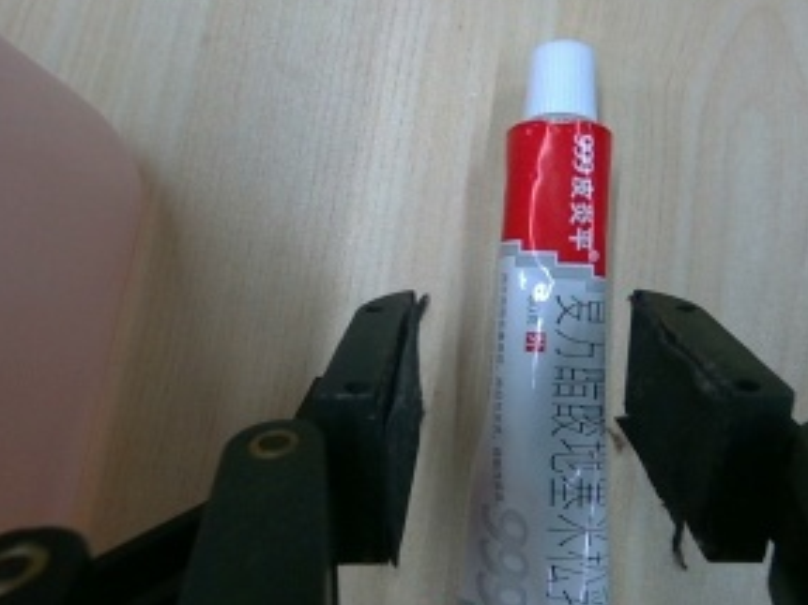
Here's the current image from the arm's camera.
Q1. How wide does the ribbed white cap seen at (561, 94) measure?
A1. Approximately 12 millimetres

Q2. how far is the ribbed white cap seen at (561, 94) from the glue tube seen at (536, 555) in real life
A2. Approximately 86 millimetres

